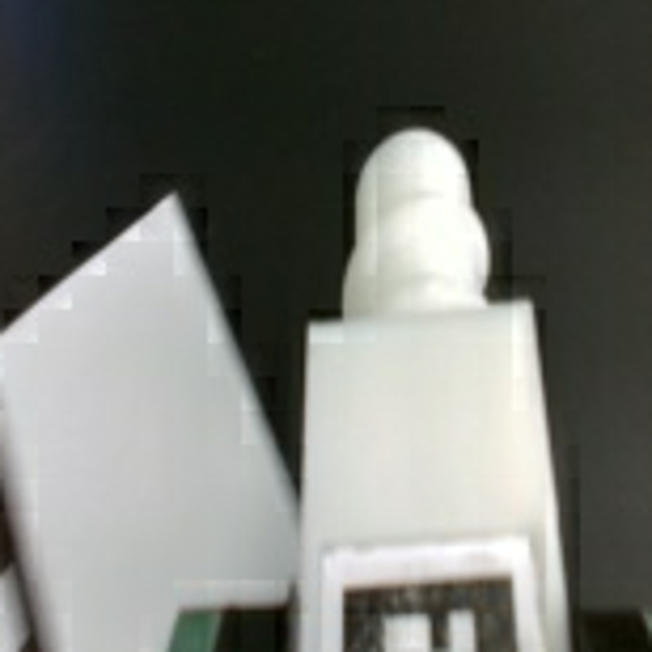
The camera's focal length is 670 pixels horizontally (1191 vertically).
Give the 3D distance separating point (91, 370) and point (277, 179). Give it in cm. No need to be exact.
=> 5 centimetres
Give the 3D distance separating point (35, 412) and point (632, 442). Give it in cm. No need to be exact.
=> 14 centimetres
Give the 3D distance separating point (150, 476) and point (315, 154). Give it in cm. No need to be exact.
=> 6 centimetres
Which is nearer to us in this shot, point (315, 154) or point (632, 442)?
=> Point (632, 442)
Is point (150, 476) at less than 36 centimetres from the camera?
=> Yes
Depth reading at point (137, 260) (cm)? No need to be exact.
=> 18 centimetres
